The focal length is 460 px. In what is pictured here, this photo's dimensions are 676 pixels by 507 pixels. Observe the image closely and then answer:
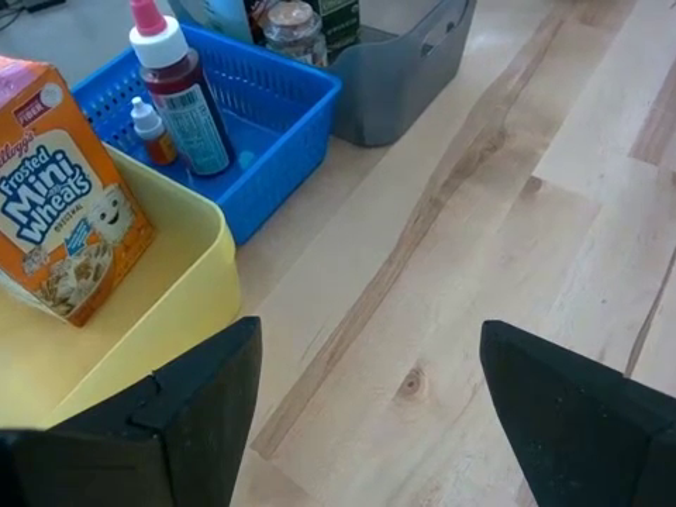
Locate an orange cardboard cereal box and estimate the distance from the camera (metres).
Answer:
(31, 183), 0.195 metres

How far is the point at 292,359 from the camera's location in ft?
0.767

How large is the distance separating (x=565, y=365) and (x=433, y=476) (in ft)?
0.467

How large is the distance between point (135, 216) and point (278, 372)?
0.397 ft

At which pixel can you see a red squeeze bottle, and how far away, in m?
(180,92), 0.253 m

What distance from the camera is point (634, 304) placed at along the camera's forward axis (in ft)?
0.765

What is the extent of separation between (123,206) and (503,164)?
0.230m

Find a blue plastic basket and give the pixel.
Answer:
(285,120)

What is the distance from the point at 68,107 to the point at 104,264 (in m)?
0.087

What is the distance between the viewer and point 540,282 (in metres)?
0.245

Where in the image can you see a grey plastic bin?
[418,71]

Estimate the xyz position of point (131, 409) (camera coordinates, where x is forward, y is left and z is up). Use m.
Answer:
(0.062, 0.029, -0.022)

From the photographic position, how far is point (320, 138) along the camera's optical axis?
27.8 cm

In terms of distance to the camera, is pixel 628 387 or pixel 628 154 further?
pixel 628 154

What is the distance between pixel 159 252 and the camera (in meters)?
0.274

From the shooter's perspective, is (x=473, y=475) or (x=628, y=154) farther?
(x=628, y=154)

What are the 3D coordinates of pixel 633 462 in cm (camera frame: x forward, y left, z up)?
(6.1, -3.9, -2.8)

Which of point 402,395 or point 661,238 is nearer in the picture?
point 402,395

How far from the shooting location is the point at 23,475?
36mm

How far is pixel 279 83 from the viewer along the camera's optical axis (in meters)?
0.289

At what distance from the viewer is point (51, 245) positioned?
214 mm
